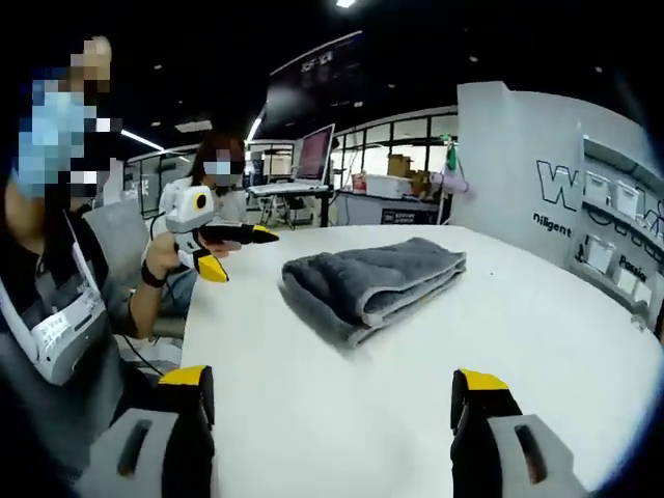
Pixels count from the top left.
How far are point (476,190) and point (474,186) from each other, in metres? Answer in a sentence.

A straight line from point (476,190) to point (474,186) would be 0.06 m long.

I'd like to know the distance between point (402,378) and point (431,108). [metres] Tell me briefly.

The distance of point (402,378) from point (431,108) is about 4.45 m.

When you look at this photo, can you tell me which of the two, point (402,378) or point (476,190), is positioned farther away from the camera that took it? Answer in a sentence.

Of point (402,378) and point (476,190), the one with the larger depth is point (476,190).

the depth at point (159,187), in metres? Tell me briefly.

The photo places point (159,187) at a depth of 4.40 m.

